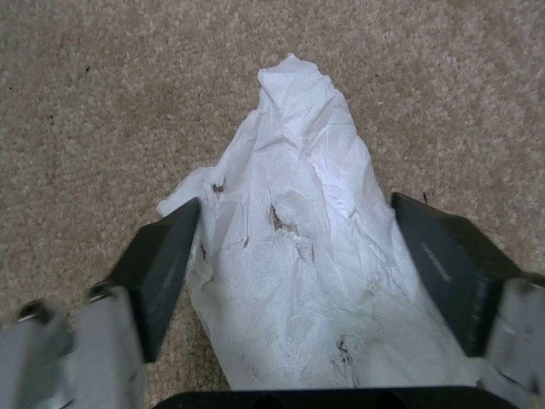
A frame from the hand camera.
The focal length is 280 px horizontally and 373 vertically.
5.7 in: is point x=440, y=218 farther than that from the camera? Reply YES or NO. NO.
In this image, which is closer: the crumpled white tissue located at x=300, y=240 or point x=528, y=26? crumpled white tissue located at x=300, y=240
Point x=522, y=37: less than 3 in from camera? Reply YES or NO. NO.
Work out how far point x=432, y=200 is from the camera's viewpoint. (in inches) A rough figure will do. 5
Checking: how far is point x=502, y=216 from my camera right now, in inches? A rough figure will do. 5
